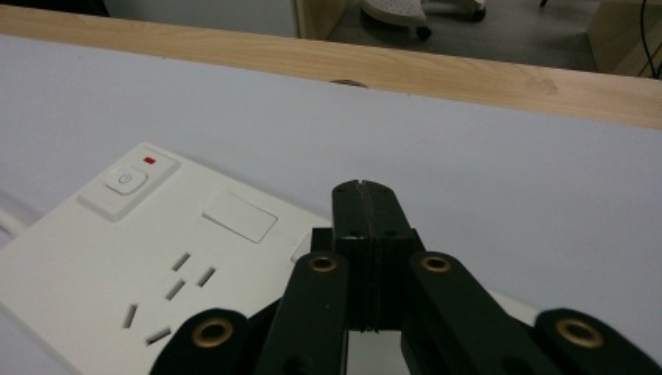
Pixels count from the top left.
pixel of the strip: <142, 266>
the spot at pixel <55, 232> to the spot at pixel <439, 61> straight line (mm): 289
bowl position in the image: Bowl not visible.
